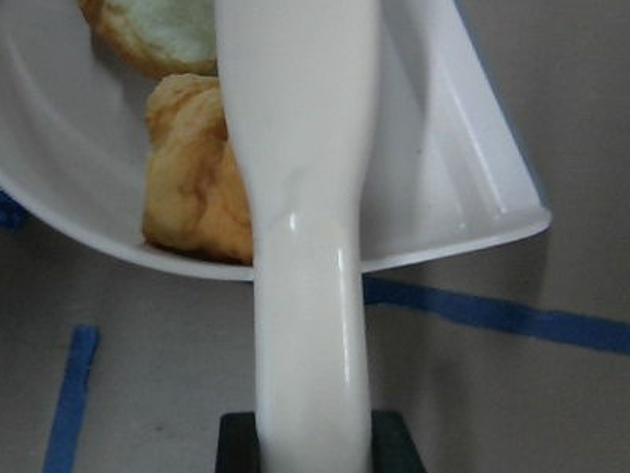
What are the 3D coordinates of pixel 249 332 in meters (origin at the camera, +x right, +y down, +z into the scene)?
(-0.022, 0.033, 0.252)

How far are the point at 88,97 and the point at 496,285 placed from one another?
0.159 m

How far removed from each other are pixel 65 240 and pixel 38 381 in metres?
0.051

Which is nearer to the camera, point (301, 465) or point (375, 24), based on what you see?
point (301, 465)

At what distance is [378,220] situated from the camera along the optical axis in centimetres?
25.3

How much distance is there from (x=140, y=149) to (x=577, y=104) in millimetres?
153

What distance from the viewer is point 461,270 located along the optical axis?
252 mm

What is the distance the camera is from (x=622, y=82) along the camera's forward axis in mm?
256

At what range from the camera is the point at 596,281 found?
0.818 ft

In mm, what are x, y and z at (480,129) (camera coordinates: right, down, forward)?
(57, -37, 256)

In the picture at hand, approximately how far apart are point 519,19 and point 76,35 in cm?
16.1

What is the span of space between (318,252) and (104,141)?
0.136 metres

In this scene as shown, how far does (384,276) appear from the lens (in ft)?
0.830

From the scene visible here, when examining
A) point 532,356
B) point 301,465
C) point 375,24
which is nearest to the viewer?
point 301,465

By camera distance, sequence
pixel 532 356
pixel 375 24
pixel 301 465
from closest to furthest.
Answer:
1. pixel 301 465
2. pixel 375 24
3. pixel 532 356

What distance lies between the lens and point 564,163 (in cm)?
25.4

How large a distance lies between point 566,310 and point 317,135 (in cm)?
13.0

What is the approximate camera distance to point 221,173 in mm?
195

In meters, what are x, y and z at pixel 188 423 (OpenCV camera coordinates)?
(-0.043, 0.064, 0.250)

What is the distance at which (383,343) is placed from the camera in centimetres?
25.0

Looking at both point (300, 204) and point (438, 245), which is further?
point (438, 245)

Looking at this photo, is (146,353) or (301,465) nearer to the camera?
(301,465)

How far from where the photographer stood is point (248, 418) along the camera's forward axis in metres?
0.156
